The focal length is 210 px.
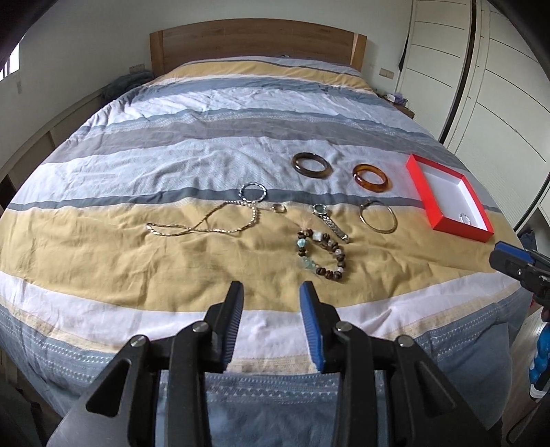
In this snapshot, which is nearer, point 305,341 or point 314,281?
point 305,341

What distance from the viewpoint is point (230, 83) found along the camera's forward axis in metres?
0.880

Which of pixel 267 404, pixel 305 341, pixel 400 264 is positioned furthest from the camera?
pixel 400 264

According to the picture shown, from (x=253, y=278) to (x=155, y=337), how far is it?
128mm

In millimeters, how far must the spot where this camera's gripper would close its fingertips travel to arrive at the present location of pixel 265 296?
95

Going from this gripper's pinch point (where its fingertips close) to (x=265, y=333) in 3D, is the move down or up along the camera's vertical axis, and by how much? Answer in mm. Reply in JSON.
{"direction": "down", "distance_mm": 64}

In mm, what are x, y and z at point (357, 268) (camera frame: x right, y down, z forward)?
(105, 45, 244)

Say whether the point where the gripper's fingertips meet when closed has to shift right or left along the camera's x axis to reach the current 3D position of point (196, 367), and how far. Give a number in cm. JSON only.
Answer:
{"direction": "left", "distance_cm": 2.4}

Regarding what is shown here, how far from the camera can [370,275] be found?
23.9 centimetres

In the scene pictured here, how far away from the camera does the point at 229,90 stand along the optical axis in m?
0.775

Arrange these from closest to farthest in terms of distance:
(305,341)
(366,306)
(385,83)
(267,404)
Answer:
(267,404), (305,341), (366,306), (385,83)

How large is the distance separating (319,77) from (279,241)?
1409 millimetres

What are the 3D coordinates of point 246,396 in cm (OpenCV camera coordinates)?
(-2.1, 13.6, 13.5)

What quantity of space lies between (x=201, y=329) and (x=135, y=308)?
0.183 meters

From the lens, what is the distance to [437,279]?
240mm

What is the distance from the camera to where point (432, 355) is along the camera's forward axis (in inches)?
6.60

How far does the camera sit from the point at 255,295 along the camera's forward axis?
0.219 metres

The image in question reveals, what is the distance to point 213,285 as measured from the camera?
0.220 m

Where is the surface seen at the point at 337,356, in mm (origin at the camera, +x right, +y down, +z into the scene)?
(24, 45, 64)

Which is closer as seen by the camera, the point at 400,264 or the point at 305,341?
the point at 305,341

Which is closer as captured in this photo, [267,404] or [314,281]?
[267,404]

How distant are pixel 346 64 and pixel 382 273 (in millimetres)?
1949

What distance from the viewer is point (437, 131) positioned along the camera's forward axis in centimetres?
118.2

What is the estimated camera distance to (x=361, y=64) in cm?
133.3

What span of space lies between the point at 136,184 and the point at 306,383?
0.393 meters

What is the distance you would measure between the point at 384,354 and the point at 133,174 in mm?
449

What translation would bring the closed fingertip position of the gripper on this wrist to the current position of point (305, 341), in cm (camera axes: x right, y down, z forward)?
(3.3, 7.1, 5.2)
